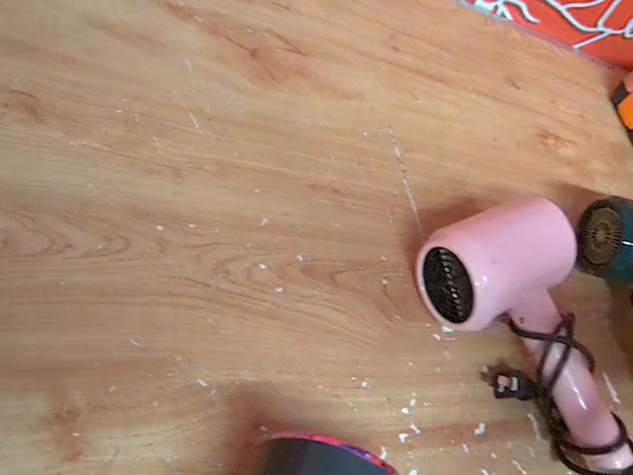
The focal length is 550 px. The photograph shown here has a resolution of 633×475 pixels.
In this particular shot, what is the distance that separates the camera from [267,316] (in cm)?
36.2

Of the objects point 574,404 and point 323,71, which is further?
point 323,71

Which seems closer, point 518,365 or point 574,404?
point 574,404

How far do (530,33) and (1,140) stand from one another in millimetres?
560

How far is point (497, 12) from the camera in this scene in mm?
651

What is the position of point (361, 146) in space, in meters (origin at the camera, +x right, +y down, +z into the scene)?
(0.040, -0.069, 0.460)

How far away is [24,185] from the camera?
0.350 metres

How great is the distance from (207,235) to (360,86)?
0.647 ft

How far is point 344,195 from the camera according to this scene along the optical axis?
16.93 inches

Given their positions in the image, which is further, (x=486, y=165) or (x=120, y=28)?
(x=486, y=165)

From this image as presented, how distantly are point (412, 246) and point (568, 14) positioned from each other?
420mm

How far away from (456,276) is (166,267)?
0.184 m

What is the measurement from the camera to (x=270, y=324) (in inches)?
14.18

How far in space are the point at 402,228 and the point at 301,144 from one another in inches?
3.81

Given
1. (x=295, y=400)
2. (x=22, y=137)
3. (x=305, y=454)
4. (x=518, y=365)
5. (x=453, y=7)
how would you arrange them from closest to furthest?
1. (x=305, y=454)
2. (x=295, y=400)
3. (x=22, y=137)
4. (x=518, y=365)
5. (x=453, y=7)

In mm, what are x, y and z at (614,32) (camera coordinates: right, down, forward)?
(391, -254, 679)

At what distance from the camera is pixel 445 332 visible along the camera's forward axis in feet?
1.325

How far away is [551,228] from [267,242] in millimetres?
207

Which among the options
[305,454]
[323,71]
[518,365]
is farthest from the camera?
[323,71]

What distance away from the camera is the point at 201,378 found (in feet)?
1.083

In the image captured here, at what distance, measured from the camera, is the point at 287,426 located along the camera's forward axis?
33.2cm

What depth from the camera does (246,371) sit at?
340 mm

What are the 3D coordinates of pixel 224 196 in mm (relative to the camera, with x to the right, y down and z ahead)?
(-56, -24, 392)
